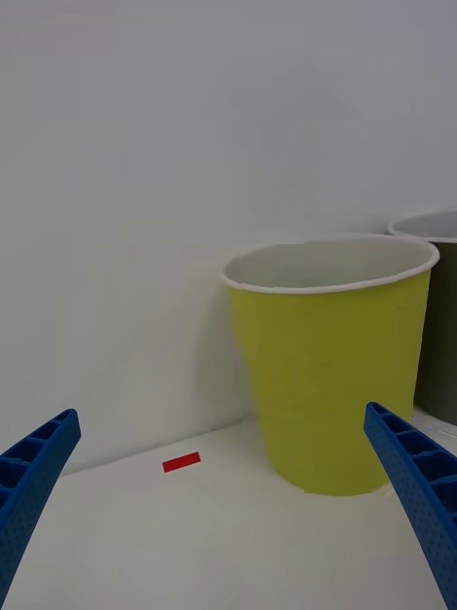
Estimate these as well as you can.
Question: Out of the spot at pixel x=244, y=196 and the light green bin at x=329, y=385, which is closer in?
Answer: the light green bin at x=329, y=385

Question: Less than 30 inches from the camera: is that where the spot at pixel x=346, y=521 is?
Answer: yes

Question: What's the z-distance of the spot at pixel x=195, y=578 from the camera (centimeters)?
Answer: 32.6 centimeters

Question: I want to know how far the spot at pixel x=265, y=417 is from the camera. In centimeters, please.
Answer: 39.9 centimeters

